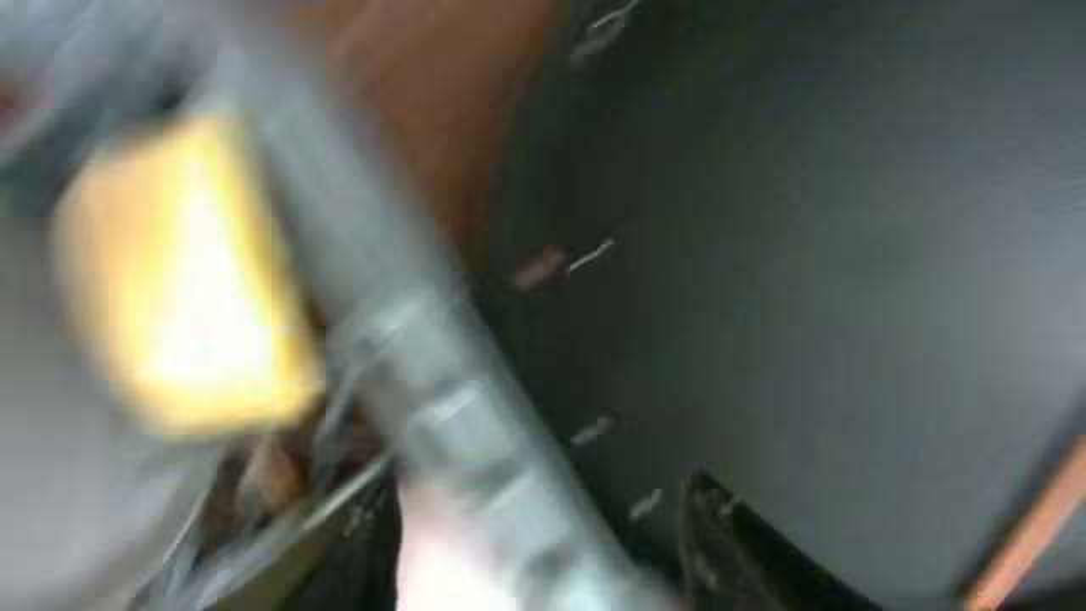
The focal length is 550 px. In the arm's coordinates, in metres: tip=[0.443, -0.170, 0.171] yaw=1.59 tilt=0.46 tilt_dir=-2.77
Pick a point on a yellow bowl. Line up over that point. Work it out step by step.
Yellow bowl: at (187, 270)
Where the gripper would land: (603, 368)
Error right in the image ≈ -0.119 m
Error up in the image ≈ 0.041 m
Image right, in the arm's axes = (cos(yaw), sin(yaw)) = (cos(1.59), sin(1.59)) = (-0.019, 1.000)
Image up, in the arm's axes = (-sin(yaw), cos(yaw)) = (-1.000, -0.019)
Move = error right · image right + error up · image up = -0.119 · (-0.019, 1.000) + 0.041 · (-1.000, -0.019) = (-0.039, -0.120) m
Goal = tip + move = (0.443, -0.170) + (-0.039, -0.120) = (0.404, -0.290) m
Distance to move = √((-0.039)² + (-0.120)²) = 0.126 m
Lined up before the move (within 0.02 m)? 0.126 ≥ 0.02, so no
